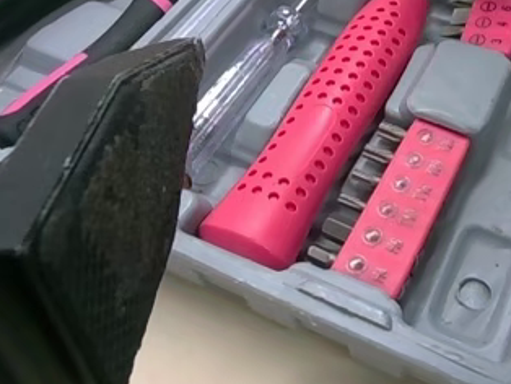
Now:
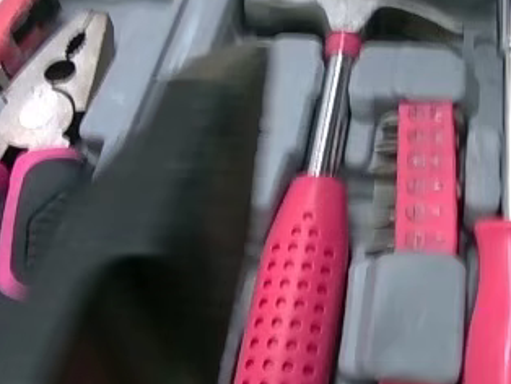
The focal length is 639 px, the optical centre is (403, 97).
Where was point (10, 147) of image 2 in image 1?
out of view
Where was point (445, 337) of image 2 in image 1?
[479, 102]
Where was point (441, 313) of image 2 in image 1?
[482, 86]
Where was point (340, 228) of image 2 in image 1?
[417, 21]
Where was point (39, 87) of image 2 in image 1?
out of view
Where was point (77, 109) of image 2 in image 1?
out of view
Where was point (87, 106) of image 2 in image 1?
out of view
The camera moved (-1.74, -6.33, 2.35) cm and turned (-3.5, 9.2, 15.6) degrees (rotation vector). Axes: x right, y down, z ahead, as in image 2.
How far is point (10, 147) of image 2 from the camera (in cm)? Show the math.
Same point in image 1: out of view, so can't triangulate
Depth ≈ 18.0 cm
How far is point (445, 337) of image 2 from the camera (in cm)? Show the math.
Same point in image 1: (479, 102)
Lens distortion: small
Corrected for the turn = (479, 102) rotated by (3.5, -9.2, -15.6) degrees = (371, 57)
Parallax in y = 57 - 337 = -280 px
Pixels from centre = 57 - 97 = -40 px
Depth = (focal length * move down - pixels from centre * move ahead) / parallax = (639 * (-6.33) - (-40) * 2.35) / (-280) = (-4044.87 - (-94)) / (-280) = -3950.87 / (-280) = 14.1 cm
